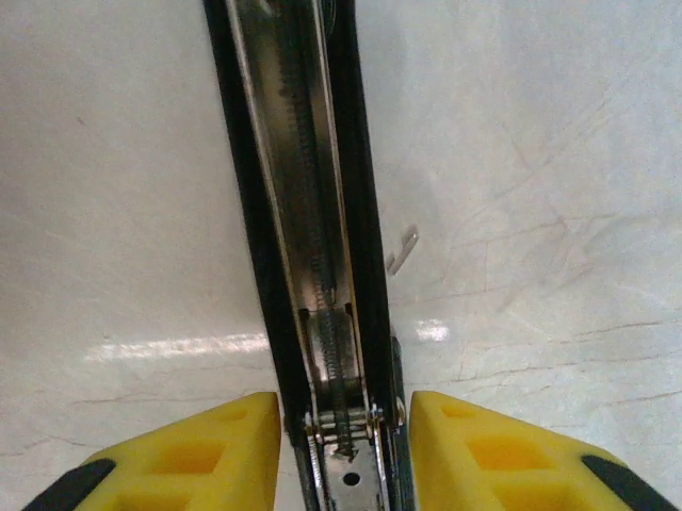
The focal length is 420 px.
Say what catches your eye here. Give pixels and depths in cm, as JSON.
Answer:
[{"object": "stapler", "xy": [309, 213], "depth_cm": 7.5}]

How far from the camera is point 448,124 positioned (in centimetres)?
9.0

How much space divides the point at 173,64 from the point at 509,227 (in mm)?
83

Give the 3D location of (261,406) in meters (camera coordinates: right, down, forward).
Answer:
(-0.015, 0.029, 0.082)

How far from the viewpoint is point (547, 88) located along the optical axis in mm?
88

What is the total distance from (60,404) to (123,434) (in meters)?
0.020

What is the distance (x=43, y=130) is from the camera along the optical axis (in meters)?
0.090

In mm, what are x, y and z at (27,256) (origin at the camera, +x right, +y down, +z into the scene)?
(-75, 0, 101)

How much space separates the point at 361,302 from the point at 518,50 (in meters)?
0.061

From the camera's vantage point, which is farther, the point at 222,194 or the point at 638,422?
the point at 638,422

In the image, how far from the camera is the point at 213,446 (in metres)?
0.070

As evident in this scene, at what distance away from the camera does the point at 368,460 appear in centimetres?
9.3

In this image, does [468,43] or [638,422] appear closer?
[468,43]

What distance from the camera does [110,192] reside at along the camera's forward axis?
9.5 cm

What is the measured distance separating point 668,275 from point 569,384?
0.128 feet

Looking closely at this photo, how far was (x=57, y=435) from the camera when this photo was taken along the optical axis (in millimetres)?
124

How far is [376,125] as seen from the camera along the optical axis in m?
0.090

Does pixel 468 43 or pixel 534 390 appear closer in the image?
pixel 468 43
